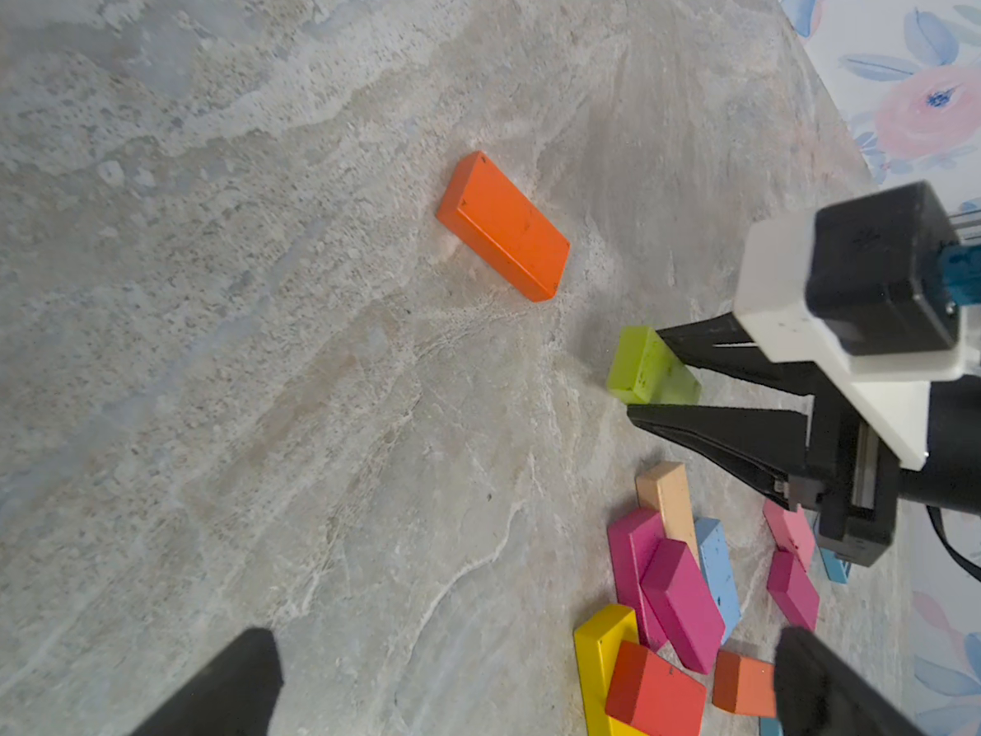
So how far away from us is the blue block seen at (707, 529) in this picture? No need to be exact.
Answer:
0.33 metres.
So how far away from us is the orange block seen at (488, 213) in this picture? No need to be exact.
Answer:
0.22 metres.
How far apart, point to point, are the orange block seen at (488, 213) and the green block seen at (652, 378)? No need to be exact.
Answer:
0.10 metres.
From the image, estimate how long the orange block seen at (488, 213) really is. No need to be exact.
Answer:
0.06 metres.
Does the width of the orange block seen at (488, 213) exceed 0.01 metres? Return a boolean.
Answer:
True
